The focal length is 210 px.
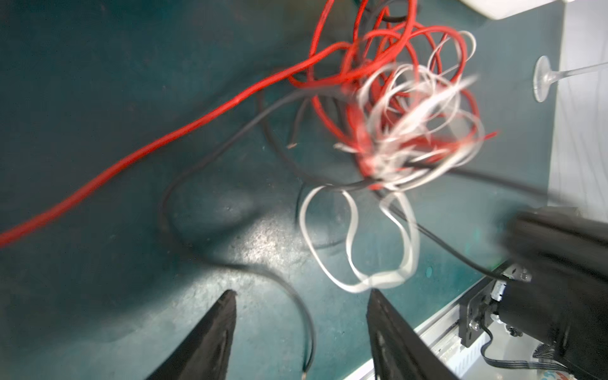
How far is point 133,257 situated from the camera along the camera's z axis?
10.6 centimetres

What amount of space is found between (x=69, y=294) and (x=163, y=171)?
0.210 feet

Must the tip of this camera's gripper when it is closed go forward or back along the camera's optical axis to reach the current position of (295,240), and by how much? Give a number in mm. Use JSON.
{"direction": "forward", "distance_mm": 58}

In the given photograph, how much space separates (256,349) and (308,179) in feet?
0.377

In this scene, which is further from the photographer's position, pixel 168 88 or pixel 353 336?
pixel 353 336

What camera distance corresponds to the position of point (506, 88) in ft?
0.972

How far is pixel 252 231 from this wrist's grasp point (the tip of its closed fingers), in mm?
55

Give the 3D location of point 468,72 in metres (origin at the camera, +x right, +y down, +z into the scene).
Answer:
(0.195, -0.119, 0.245)

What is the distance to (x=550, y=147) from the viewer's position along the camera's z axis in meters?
0.414

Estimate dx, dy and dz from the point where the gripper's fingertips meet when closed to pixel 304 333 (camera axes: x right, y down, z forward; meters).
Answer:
(0.004, 0.057, 0.069)

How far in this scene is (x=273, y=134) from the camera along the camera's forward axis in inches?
5.36

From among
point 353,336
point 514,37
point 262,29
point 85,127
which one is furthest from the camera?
point 514,37

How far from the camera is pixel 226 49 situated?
0.388 feet

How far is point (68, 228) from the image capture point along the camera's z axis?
9.4 centimetres

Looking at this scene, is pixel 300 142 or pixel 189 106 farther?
pixel 300 142

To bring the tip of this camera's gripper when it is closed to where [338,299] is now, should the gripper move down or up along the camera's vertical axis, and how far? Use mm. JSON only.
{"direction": "down", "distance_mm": 40}

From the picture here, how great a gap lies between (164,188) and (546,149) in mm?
616

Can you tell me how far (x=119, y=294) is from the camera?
0.344 feet

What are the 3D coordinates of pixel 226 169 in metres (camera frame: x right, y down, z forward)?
(-0.042, -0.007, 0.124)

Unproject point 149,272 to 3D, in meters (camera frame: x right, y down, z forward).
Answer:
(-0.078, 0.044, 0.110)

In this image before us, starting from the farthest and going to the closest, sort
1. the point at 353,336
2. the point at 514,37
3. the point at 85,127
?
1. the point at 514,37
2. the point at 353,336
3. the point at 85,127

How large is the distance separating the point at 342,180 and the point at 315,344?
12.5 centimetres

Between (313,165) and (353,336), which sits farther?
(353,336)

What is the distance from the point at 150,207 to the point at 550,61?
2.010ft

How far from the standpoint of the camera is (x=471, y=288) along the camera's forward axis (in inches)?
11.73

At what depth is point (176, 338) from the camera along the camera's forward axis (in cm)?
12.0
